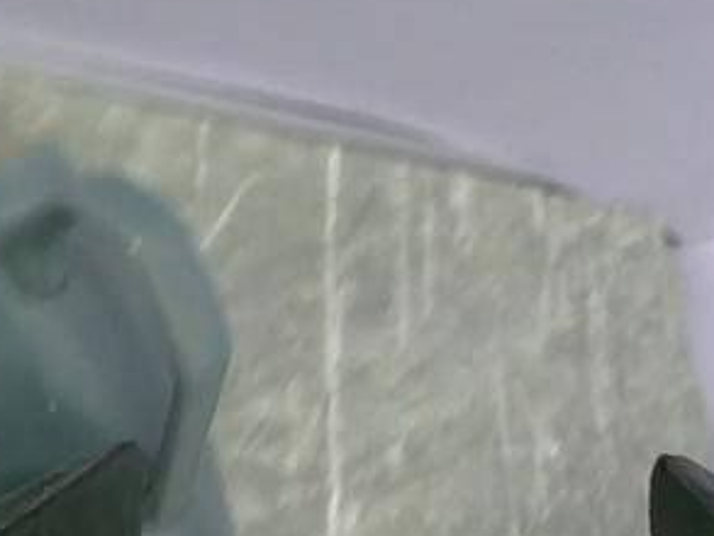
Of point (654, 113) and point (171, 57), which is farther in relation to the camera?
point (654, 113)

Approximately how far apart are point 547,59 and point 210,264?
0.160m

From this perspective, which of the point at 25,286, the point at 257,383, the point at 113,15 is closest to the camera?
the point at 25,286

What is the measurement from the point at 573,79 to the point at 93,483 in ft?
1.077

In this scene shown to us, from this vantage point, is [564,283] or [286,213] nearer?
[286,213]

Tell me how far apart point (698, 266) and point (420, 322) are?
34.1 cm

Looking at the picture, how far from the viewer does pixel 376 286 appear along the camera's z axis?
40.3cm

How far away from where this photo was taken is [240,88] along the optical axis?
14.72 inches

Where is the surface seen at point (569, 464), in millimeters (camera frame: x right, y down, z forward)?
(108, 100, 474)

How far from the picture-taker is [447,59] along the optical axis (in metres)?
0.377

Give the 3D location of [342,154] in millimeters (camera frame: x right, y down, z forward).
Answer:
(-5, -47, 413)

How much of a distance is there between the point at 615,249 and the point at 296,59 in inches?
11.73

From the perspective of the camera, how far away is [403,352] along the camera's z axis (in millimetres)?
404

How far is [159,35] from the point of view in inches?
12.88

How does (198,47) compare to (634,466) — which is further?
(634,466)

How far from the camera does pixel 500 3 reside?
1.116ft

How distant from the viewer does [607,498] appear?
1.618 ft

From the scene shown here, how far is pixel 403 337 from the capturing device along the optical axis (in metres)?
0.407

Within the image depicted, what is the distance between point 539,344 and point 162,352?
0.327 meters

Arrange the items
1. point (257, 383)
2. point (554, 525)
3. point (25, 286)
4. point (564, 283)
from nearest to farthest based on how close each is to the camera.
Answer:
point (25, 286) < point (257, 383) < point (554, 525) < point (564, 283)

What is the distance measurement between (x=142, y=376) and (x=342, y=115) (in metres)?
0.240

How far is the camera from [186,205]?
34.1cm

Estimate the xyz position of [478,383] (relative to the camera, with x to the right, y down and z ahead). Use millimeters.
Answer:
(57, 54, 437)
